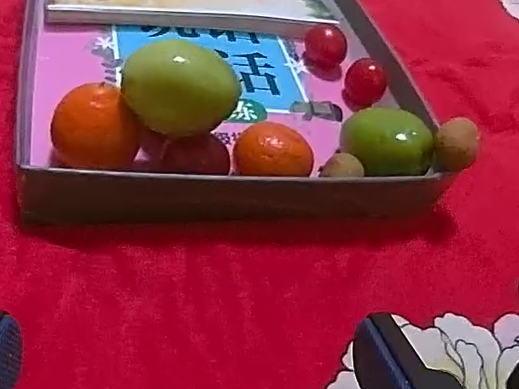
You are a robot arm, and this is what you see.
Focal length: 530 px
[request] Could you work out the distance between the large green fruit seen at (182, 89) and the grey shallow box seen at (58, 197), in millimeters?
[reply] Roughly 68 millimeters
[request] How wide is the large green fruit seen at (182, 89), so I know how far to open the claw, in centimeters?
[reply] Roughly 4.3 centimeters
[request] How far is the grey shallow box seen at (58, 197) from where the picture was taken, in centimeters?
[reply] Roughly 21.5 centimeters
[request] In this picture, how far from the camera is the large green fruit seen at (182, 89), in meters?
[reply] Roughly 0.211 meters
